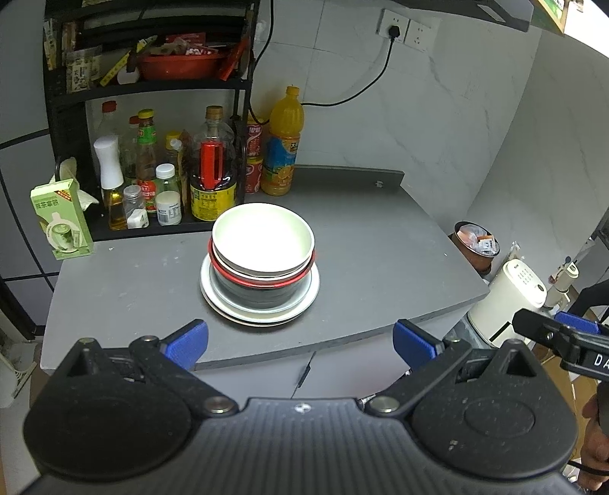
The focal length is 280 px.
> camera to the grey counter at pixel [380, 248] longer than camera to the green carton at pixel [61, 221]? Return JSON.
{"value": true}
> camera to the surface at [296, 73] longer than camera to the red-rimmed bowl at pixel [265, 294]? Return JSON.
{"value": true}
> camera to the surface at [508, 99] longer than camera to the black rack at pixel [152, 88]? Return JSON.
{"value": true}
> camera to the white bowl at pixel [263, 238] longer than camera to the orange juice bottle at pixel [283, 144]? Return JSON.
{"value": false}
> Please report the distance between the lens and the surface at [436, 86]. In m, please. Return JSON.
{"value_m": 0.712}
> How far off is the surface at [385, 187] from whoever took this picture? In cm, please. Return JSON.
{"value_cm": 89.0}
